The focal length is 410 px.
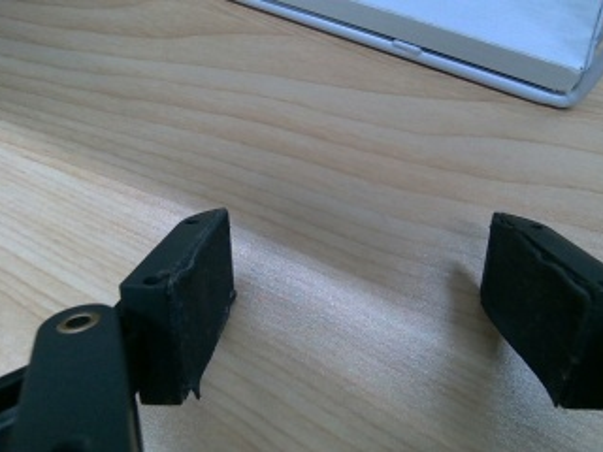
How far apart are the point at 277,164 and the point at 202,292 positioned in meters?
0.060

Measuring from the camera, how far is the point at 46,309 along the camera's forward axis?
10.7 centimetres

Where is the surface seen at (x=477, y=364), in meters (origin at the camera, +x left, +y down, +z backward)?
(-0.042, 0.033, -0.095)

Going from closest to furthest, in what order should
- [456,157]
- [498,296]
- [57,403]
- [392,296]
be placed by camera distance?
[57,403], [498,296], [392,296], [456,157]

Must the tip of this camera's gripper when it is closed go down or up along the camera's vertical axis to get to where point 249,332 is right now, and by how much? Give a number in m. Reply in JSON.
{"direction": "down", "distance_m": 0.020}

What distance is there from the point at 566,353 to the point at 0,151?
0.160 m

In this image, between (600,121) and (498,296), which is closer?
(498,296)

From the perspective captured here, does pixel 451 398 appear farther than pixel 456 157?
No

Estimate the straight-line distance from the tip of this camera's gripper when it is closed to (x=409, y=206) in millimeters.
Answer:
21

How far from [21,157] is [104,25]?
2.51 inches

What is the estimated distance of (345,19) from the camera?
0.145 meters

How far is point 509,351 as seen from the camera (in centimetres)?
9.6

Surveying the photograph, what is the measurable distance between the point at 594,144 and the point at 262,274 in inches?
4.40

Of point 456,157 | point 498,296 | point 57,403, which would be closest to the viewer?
point 57,403

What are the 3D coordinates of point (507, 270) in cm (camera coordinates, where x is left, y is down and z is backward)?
(-4.2, 0.9, -8.0)

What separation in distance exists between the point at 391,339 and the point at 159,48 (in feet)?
0.429

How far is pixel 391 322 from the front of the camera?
10.1 cm

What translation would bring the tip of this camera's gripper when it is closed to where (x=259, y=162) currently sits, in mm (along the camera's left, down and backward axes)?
(28, -26, -14)

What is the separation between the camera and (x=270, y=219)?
0.382 feet

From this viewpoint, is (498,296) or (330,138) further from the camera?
(330,138)

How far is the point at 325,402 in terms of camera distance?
0.305 feet

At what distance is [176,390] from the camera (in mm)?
68

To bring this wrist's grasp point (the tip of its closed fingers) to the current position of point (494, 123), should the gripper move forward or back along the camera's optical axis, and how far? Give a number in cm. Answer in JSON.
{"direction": "forward", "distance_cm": 1.8}

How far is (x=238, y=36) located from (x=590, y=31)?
12.1cm

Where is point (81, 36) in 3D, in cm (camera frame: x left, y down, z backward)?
(8.2, -7.1, -15.8)

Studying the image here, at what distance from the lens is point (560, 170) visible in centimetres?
12.0

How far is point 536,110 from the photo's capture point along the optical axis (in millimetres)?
132
